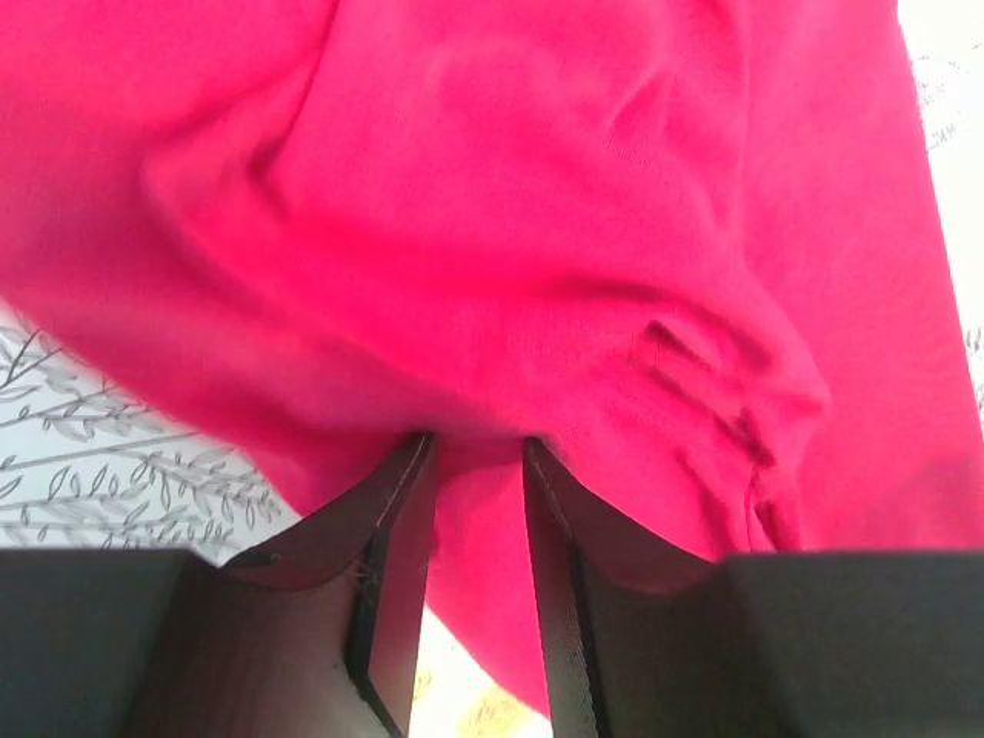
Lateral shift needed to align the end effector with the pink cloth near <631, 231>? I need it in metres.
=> 0.037 right
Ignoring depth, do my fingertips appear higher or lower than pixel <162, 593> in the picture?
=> higher
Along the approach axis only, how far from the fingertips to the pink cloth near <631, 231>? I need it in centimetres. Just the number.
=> 3.4
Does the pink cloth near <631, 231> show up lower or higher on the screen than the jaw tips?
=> higher
